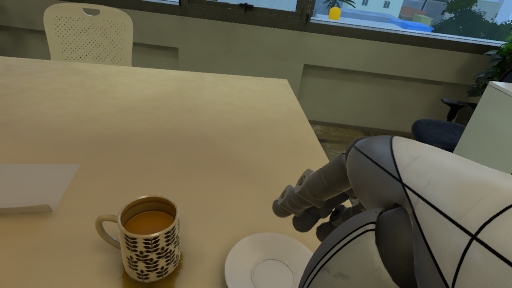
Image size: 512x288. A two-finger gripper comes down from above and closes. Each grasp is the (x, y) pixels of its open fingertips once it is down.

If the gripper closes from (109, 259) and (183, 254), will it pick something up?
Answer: No

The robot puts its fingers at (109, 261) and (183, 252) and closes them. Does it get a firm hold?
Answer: No

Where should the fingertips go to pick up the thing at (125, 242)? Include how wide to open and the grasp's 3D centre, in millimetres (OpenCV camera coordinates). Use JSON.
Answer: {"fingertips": [[117, 249], [183, 237]], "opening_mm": 90, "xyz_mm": [-151, 144, 447]}

